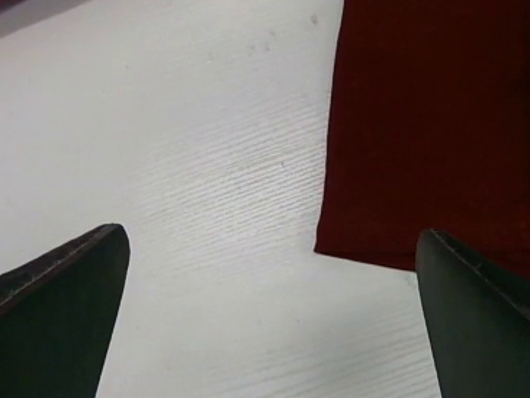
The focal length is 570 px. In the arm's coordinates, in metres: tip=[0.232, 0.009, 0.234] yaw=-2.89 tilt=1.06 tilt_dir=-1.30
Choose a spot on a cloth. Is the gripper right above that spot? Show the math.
Cloth: pixel (477, 130)
Spot straight below the gripper: (301, 261)
Offset right in the image ≈ 0.115 m
Offset up in the image ≈ 0.084 m
Image right, in the arm's axes = (cos(yaw), sin(yaw)) = (cos(-2.89), sin(-2.89)) = (-0.969, -0.249)
Image up, in the arm's axes = (-sin(yaw), cos(yaw)) = (0.249, -0.969)
Move = offset right * image right + offset up * image up = 0.115 * (-0.969, -0.249) + 0.084 * (0.249, -0.969) = (-0.091, -0.110) m
New position = tip + move = (0.232, 0.009) + (-0.091, -0.110) = (0.141, -0.101) m
Length of the move = sqrt((-0.091)^2 + (-0.110)^2) = 0.143 m
Lined up (within 0.02 m)? 0.143 >= 0.02, so no
